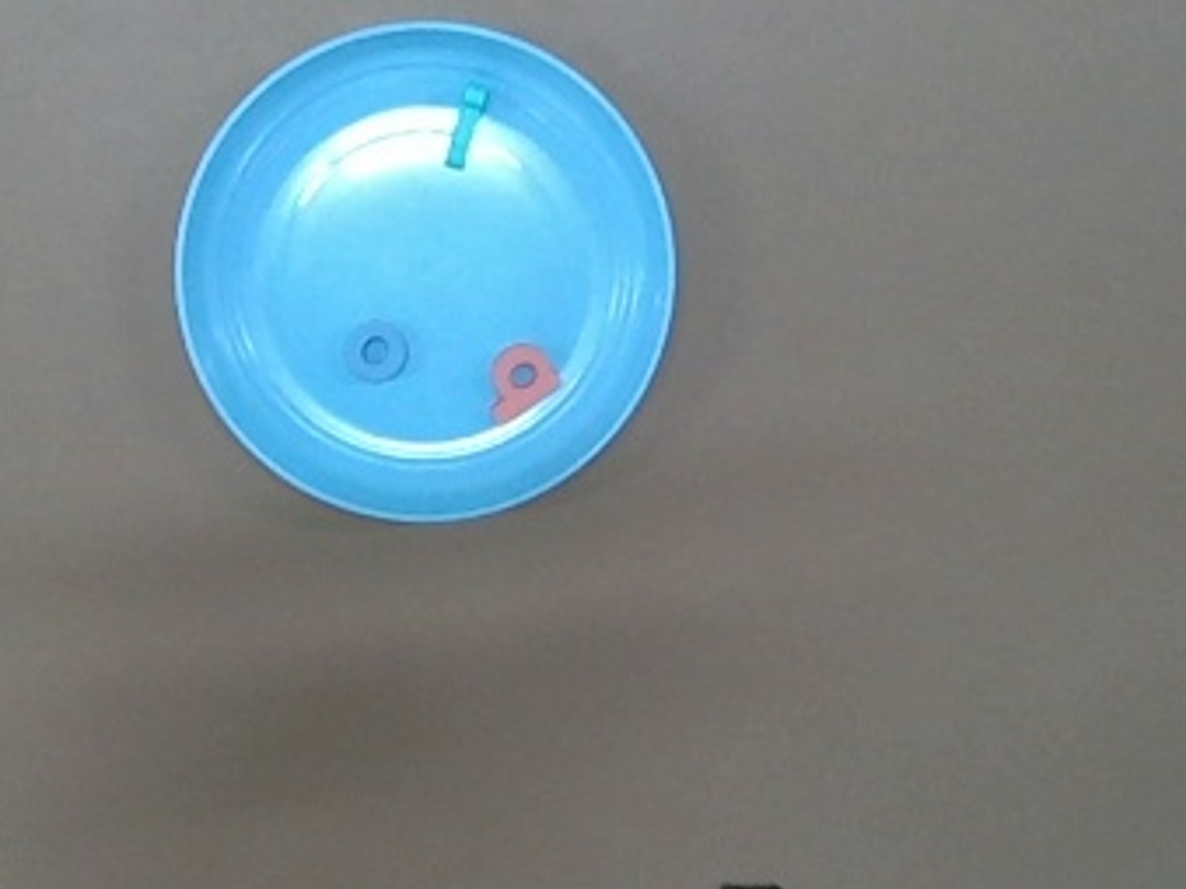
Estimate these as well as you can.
[request] Teleop here, how wide is the blue plate located at [330, 180] so I can set the jaws?
[reply] 7.8 in.
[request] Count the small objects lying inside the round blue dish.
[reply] Three small objects
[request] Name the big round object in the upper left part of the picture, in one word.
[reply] Plate
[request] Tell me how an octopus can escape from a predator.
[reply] An octopus can squirt a cloud of ink to hide itself while it jets away.
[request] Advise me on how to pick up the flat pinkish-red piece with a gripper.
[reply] Come down from above and grip it gently by its edges, taking care not to bump the raised rim next to it.
